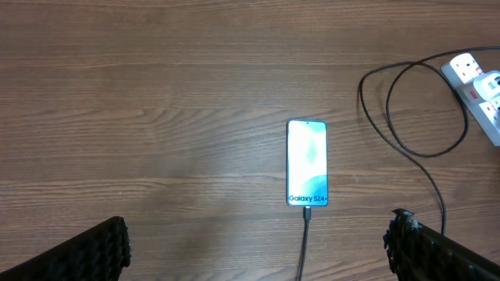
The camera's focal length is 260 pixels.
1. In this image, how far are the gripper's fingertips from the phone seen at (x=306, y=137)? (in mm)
393mm
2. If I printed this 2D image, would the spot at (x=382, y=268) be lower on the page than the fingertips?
yes
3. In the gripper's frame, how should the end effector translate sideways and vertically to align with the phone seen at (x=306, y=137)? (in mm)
right by 103mm; down by 130mm
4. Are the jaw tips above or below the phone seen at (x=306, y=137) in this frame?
below
